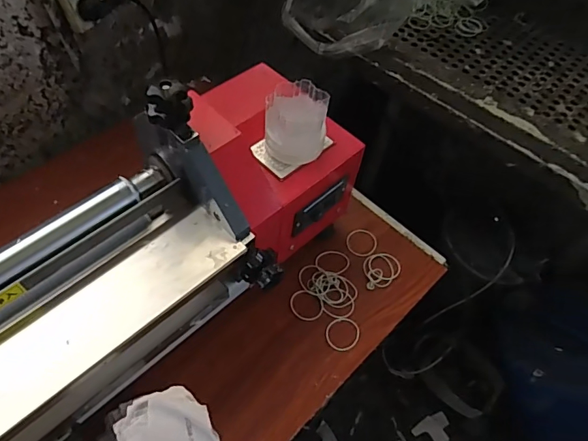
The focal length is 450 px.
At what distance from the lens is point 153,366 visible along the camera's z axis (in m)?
0.57

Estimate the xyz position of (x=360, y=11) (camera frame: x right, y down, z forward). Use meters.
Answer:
(0.127, -0.401, 0.863)

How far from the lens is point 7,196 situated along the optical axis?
75.9 cm

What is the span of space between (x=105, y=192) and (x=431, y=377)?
1129mm

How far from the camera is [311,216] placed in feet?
1.95

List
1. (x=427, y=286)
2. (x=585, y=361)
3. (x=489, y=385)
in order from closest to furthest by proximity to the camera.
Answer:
(x=427, y=286) → (x=585, y=361) → (x=489, y=385)

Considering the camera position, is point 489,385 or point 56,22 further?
point 489,385

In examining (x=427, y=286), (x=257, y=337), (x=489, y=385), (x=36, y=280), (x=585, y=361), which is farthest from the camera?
(x=489, y=385)

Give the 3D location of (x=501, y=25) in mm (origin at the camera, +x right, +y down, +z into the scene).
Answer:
(438, -414, 966)

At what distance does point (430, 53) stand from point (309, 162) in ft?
1.57

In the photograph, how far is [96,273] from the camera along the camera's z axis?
1.594ft

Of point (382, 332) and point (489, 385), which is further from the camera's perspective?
point (489, 385)

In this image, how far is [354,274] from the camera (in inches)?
27.52

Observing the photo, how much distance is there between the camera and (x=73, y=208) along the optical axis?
46.3 cm

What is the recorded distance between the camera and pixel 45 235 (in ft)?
1.46

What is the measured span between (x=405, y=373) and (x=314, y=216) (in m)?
0.90

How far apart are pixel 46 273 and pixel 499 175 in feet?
3.41

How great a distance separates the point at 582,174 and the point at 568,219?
2.068 feet

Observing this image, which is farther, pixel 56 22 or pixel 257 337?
pixel 56 22

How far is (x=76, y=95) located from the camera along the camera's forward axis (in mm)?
859

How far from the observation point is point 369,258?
2.358 ft

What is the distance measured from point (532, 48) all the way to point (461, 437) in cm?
99.0

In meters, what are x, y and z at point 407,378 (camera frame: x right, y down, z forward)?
(0.323, 0.452, 1.317)
